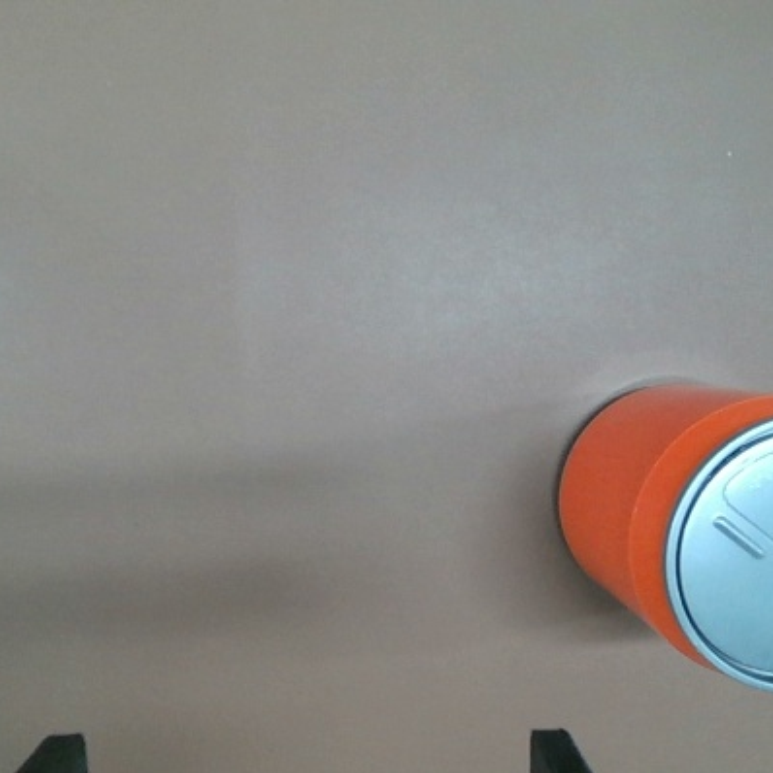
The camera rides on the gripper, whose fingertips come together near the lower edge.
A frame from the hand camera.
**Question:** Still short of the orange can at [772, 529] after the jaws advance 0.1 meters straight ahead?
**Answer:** Yep.

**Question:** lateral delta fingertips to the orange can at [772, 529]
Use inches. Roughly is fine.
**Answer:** 10 inches to the right.

